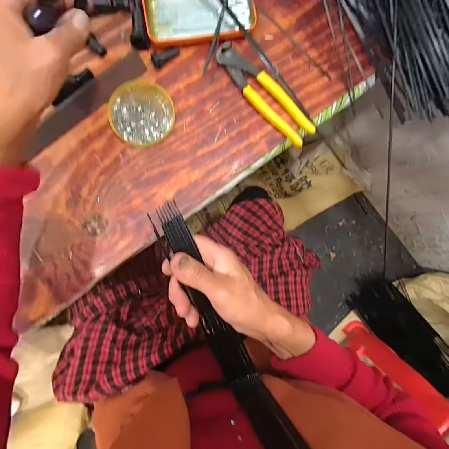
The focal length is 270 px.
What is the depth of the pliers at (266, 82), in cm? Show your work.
Opposite edges: (221, 44), (312, 135)
Actual span across the line of sight: about 17.3 cm
Span in pixels = sqrt((312 - 221)^2 + (135 - 44)^2) = 129 px
Depth = focal length * actual span / span in pixels = 270 * 17.3 / 129 = 36.2 cm
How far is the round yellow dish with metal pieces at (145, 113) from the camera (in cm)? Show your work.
Opposite edges: (107, 113), (175, 113)
Actual span across the line of sight: about 8.9 cm
Span in pixels = 175 - 107 = 68 px
Depth = focal length * actual span / span in pixels = 270 * 8.9 / 68 = 35.3 cm
